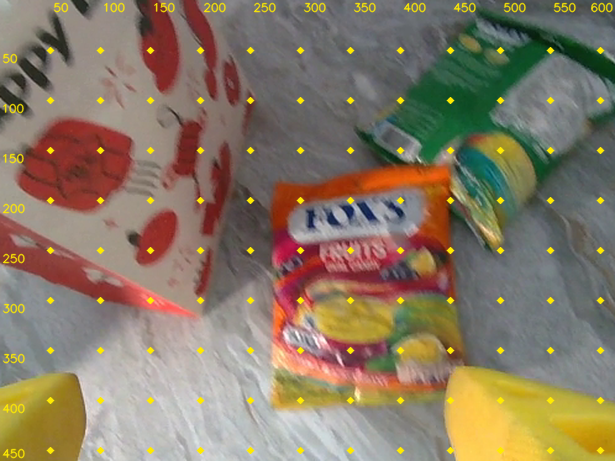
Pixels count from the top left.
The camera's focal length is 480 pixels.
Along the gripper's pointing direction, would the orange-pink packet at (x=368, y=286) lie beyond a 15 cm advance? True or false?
true
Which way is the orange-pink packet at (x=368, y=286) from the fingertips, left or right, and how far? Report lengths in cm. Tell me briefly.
Probably 7.2 cm to the right.
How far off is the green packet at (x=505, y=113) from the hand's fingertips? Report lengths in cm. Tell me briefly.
29.8 cm from the fingertips.
